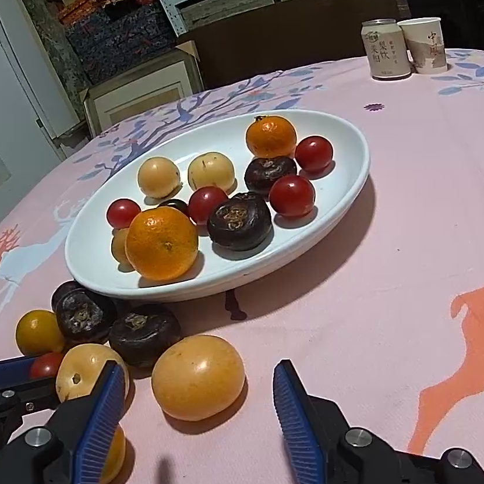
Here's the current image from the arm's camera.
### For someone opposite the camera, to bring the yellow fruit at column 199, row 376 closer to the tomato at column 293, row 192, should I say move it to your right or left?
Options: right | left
left

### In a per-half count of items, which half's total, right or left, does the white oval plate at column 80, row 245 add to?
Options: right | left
left

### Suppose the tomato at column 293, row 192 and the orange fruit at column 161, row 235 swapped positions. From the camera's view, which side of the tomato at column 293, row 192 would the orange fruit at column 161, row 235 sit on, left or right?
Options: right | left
right

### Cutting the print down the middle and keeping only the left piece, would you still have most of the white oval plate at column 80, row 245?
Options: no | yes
yes

